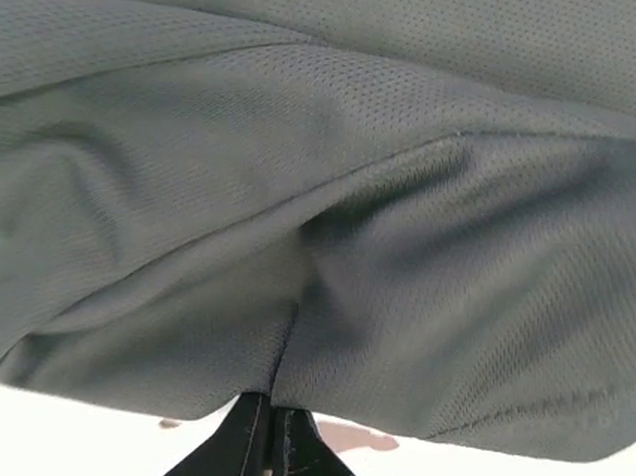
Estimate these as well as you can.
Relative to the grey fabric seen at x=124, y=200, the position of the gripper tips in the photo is lower.
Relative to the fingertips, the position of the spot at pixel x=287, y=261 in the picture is higher.
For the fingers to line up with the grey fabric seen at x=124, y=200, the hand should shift 3.4 cm to the left.
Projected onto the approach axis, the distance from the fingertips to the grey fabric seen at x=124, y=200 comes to 2.5 cm.
